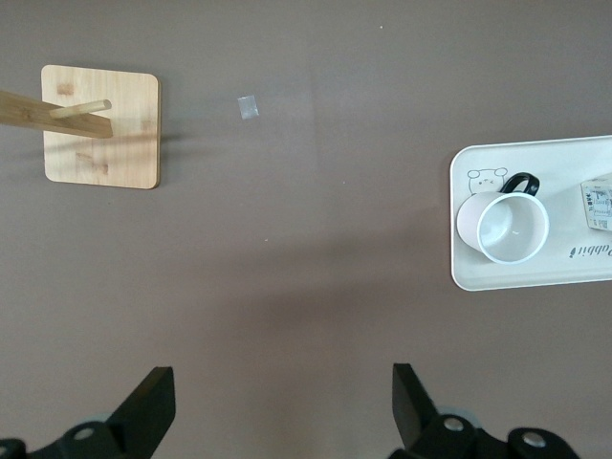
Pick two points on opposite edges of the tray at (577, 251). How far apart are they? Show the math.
Real size ≈ 22.1 cm
Opposite edges: (527, 142), (537, 285)
Size in the image = √((537 - 527)² + (285 - 142)²) = 143 px
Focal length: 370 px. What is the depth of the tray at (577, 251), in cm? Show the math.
Depth = focal length · real size / size in the image = 370 · 22.1 / 143 = 57.2 cm
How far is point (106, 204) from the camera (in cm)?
54.9
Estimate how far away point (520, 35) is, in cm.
51.7
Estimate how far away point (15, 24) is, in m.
0.506
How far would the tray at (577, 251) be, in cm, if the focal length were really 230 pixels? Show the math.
Depth = focal length · real size / size in the image = 230 · 22.1 / 143 = 35.5 cm
